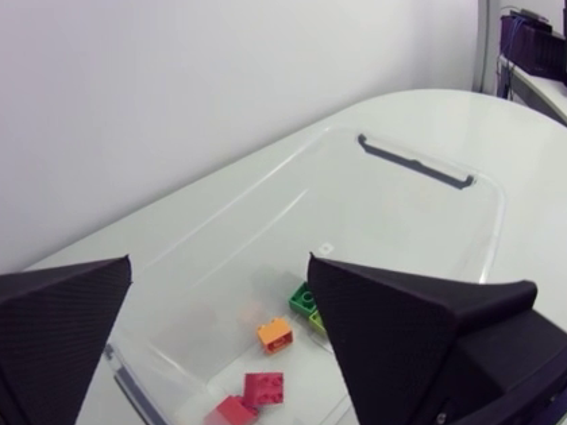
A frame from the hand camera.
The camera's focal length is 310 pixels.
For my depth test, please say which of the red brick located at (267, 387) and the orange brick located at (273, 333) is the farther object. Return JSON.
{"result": "orange brick"}
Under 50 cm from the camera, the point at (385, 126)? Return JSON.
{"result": false}
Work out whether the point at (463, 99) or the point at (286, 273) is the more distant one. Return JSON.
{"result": "point at (463, 99)"}
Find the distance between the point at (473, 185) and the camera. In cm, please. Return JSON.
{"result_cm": 22.9}
